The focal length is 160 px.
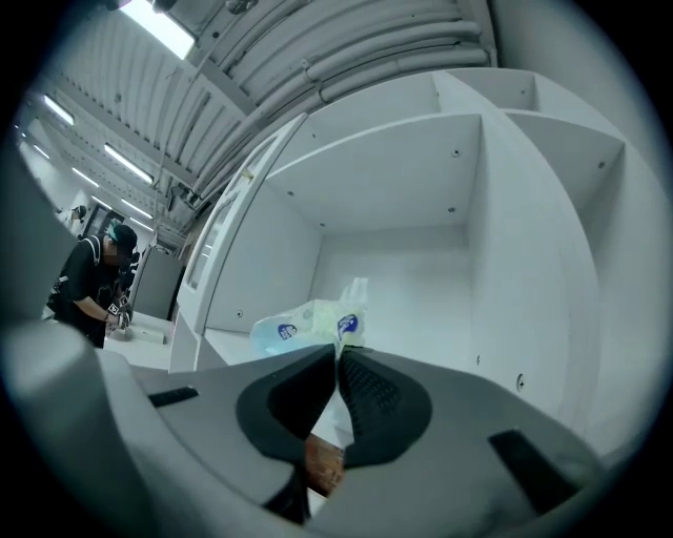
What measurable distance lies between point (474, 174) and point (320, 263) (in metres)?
0.40

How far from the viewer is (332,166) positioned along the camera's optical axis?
239 millimetres

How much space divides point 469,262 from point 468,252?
20mm

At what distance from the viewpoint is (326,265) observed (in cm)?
43.8

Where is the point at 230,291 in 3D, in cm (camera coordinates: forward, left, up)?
(24.9, 18.9, -4.3)

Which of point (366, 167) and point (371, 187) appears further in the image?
point (371, 187)

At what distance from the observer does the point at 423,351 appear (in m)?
0.26

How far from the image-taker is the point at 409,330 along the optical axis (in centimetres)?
28.5

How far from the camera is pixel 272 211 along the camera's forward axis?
32.4 centimetres

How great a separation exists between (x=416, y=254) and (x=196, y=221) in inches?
162.90

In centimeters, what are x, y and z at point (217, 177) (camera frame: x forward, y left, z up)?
(145.5, 141.9, 106.4)

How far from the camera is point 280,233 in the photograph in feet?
1.13

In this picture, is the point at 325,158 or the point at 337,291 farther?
the point at 337,291

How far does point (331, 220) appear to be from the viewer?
0.39 metres

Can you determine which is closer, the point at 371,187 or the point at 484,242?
the point at 484,242

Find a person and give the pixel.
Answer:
(99, 278)

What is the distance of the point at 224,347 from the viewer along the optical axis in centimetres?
16.4

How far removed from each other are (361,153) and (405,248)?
8.74 inches
